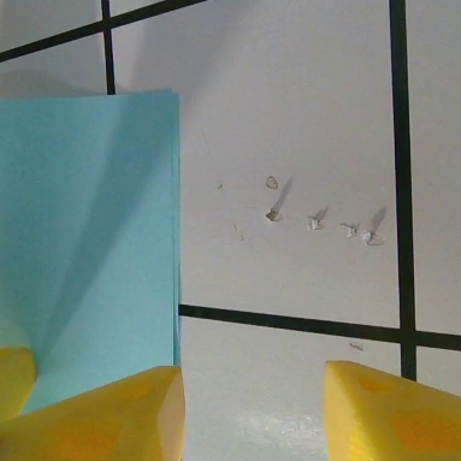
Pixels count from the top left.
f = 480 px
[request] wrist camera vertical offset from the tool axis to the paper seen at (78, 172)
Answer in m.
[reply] 0.005 metres up
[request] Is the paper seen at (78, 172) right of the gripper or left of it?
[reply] Left
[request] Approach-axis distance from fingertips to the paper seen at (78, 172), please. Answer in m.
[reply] Around 0.101 metres
